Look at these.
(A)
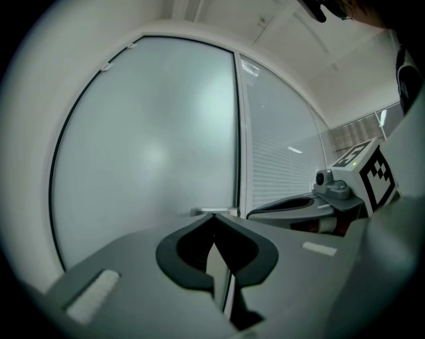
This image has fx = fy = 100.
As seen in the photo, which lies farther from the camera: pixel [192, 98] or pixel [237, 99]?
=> pixel [237, 99]
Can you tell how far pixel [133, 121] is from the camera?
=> around 0.307 m
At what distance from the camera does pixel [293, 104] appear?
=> around 0.706 m
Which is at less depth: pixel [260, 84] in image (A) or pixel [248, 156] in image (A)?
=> pixel [248, 156] in image (A)
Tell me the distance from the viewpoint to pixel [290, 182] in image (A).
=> around 0.502 m
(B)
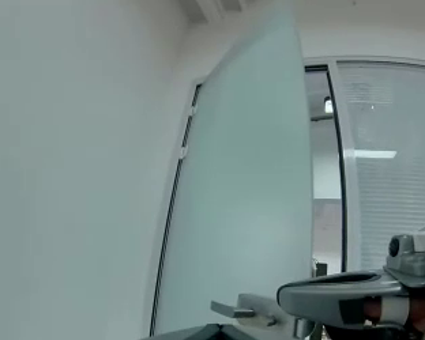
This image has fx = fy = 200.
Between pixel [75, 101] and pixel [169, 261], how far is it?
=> around 0.872 m
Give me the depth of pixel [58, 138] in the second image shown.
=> around 0.759 m
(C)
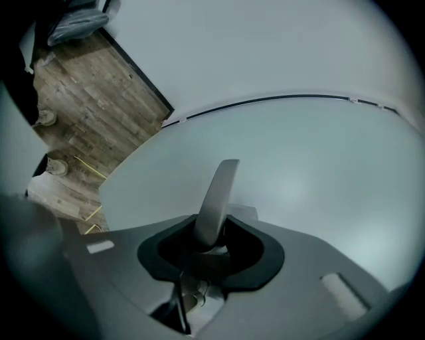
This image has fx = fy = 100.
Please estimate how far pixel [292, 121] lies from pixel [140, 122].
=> around 1.219 m
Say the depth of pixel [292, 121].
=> around 0.396 m
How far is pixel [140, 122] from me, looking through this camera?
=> around 0.826 m
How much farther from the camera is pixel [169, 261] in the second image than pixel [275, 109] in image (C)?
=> 0.447 m
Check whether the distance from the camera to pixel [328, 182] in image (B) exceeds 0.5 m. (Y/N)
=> Y
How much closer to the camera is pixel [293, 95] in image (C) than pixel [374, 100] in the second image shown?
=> 0.476 m
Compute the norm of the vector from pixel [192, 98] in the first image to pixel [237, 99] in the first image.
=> around 0.239 m
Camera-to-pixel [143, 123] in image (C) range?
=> around 0.851 m
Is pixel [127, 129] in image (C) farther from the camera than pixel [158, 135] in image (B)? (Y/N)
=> N
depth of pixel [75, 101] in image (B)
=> around 0.853 m
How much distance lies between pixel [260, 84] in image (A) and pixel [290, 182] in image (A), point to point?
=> around 0.705 m
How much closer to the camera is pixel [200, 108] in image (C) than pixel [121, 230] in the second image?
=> 0.158 m
